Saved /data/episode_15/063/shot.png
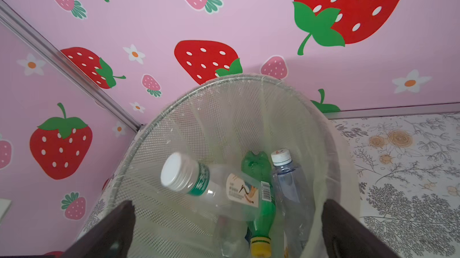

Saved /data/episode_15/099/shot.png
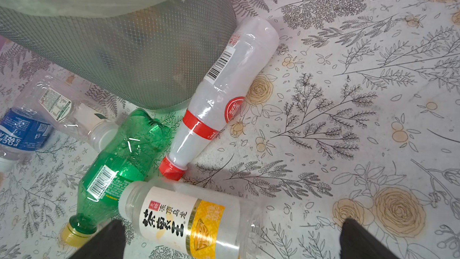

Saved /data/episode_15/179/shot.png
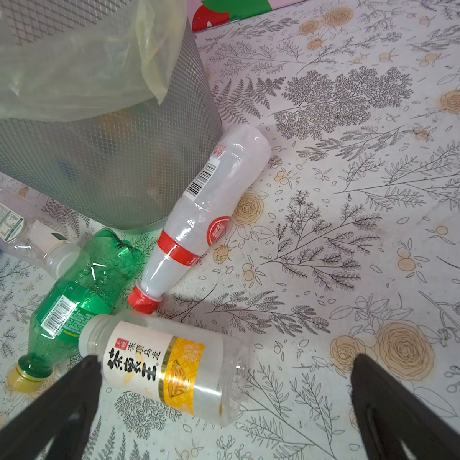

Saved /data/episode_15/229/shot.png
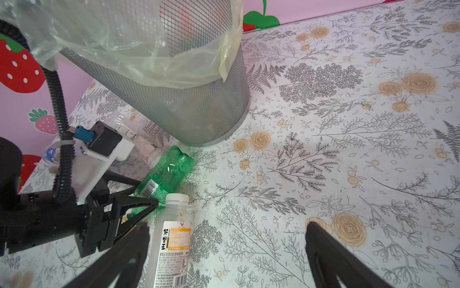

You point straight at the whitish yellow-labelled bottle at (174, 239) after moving 0.075 m to the left and 0.139 m down.
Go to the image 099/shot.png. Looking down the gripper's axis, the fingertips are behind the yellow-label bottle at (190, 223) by 0.072 m.
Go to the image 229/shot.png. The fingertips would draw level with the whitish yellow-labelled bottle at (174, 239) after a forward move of 0.089 m.
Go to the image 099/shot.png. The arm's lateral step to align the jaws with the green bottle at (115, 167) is 0.131 m to the left.
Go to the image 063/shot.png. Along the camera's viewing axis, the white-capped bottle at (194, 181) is 0.245 m out.
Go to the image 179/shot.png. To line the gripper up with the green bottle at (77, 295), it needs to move 0.140 m to the left.
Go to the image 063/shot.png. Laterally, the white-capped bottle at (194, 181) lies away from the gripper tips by 0.040 m to the left.
